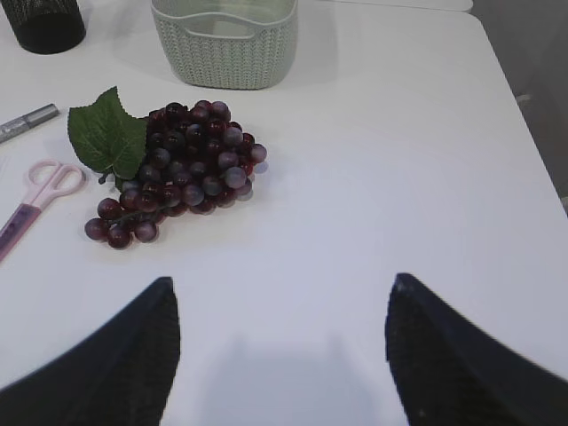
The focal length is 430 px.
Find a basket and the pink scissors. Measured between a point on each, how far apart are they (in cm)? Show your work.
Basket: at (219, 43), depth ≈ 45.1 cm
Pink scissors: at (42, 193), depth ≈ 39.8 cm
Offset in the image plane ≈ 21.7 cm
Depth offset = 45.1 - 39.8 = 5.3 cm
Straight-line distance = √(offset in the image plane² + depth offset²) = √(21.7² + 5.3²) = 22.3 cm
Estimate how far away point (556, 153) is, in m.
0.786
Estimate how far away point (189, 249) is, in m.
0.378
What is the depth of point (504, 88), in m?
0.546
